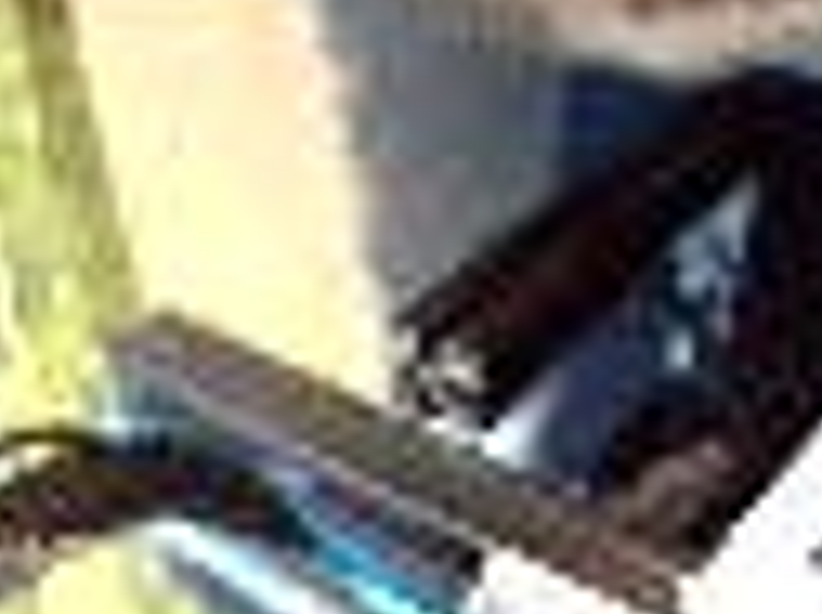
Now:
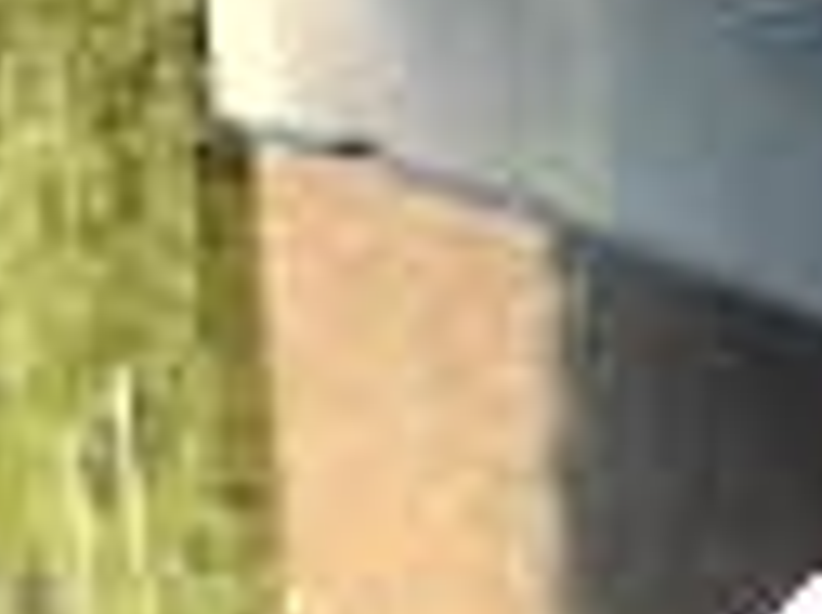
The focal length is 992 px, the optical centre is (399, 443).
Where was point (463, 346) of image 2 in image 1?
[267, 144]
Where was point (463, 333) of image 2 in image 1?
[265, 131]
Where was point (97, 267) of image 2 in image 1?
out of view
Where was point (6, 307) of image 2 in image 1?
out of view
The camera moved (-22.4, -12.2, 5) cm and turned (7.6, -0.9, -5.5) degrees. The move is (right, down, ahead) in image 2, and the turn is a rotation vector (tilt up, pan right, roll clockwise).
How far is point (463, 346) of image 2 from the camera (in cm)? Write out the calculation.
Match in image 1: (267, 144)
Lens distortion: too large to triangulate
Depth by eye ≈ 140.7 cm
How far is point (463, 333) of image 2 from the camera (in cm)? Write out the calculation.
Match in image 1: (265, 131)
Lens distortion: too large to triangulate
Depth by eye ≈ 139.7 cm
